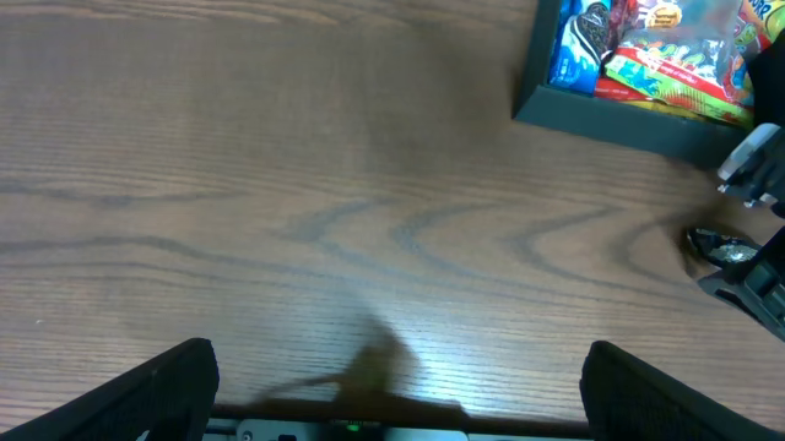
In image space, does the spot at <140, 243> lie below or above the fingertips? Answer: Above
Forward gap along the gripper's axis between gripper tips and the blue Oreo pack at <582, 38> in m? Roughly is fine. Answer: 0.27 metres
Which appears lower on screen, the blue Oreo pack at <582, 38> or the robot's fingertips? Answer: The robot's fingertips
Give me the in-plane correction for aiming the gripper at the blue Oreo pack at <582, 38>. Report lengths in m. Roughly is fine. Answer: Right by 0.15 metres / up by 0.06 metres
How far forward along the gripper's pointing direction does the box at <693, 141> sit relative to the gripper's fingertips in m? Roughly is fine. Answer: 0.27 metres
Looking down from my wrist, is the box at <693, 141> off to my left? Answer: No
